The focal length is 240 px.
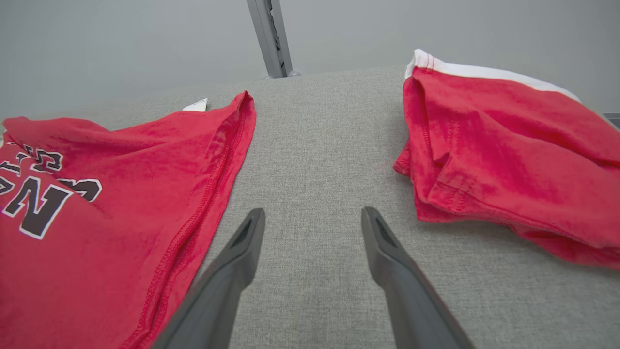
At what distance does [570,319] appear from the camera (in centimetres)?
10.8

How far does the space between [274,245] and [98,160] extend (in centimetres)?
19.5

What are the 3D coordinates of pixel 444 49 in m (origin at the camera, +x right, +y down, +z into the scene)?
(0.316, -0.292, 0.545)

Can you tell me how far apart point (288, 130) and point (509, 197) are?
0.180 meters

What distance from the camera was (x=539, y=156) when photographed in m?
0.128

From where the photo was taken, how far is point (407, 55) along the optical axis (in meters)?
0.560

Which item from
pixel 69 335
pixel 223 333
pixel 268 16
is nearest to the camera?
pixel 223 333

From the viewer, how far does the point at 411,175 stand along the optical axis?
5.75 inches

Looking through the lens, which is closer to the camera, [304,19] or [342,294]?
[342,294]

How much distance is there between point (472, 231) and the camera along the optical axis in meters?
0.144

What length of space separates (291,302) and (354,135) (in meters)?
0.145

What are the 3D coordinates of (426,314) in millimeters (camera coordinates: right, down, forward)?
(30, 35, 59)

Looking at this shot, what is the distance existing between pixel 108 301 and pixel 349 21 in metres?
0.596

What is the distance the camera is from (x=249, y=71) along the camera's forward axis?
607 mm

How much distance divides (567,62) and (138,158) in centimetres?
88.5

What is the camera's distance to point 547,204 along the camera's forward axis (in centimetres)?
11.3

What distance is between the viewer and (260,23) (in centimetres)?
52.3

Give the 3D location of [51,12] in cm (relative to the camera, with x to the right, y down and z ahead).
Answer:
(-57.9, -36.6, 49.3)

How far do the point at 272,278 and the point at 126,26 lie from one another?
679mm

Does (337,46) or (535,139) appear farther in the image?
(337,46)

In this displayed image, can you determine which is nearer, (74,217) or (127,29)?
(74,217)

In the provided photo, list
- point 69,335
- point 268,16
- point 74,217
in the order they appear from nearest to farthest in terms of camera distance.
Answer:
point 69,335 → point 74,217 → point 268,16

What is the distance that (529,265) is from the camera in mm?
127
